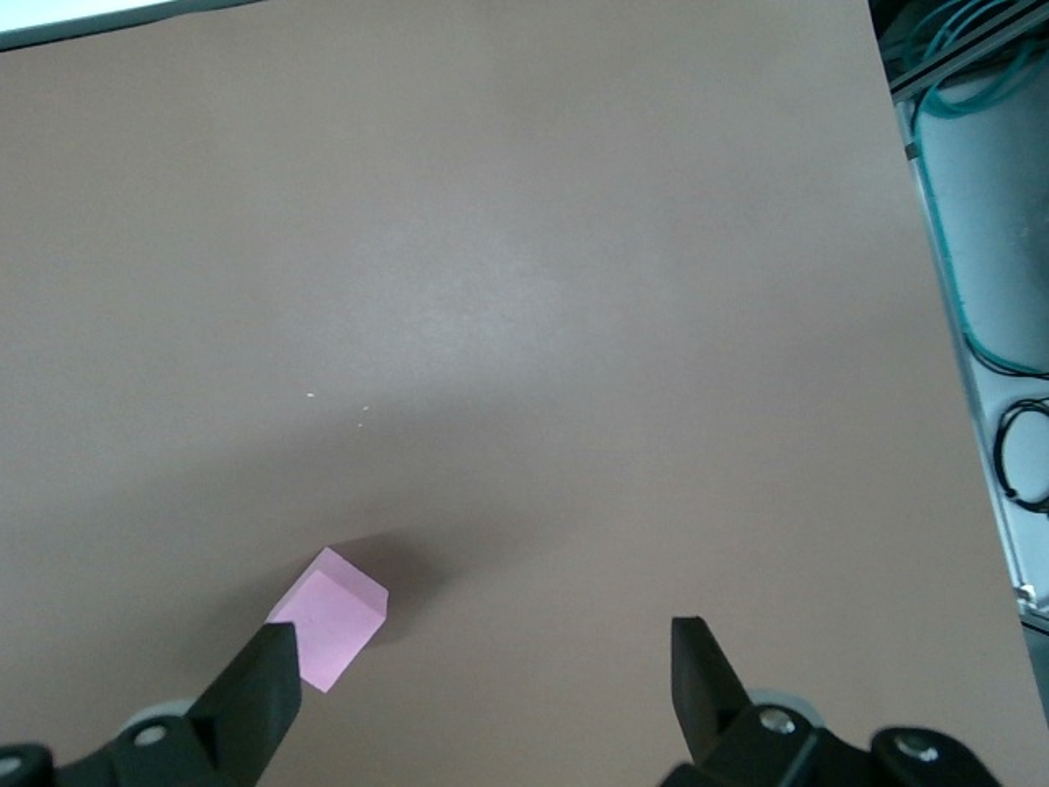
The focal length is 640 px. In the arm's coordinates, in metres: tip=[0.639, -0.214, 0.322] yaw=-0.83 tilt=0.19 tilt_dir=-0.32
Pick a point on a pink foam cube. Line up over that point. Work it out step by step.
Pink foam cube: pixel (328, 617)
Spot straight below the gripper: (441, 464)
Error right in the picture ≈ -0.078 m
Error up in the picture ≈ -0.091 m
Picture right, in the arm's axes = (cos(yaw), sin(yaw)) = (cos(-0.83), sin(-0.83)) = (0.675, -0.738)
Picture up, in the arm's axes = (-sin(yaw), cos(yaw)) = (0.738, 0.675)
Move = error right * picture right + error up * picture up = -0.078 * (0.675, -0.738) + (-0.091) * (0.738, 0.675) = (-0.120, -0.004) m
Goal = tip + move = (0.639, -0.214) + (-0.120, -0.004) = (0.519, -0.218) m
Length of the move = sqrt((-0.120)^2 + (-0.004)^2) = 0.120 m
Lined up already (within 0.02 m)? 0.120 >= 0.02, so no
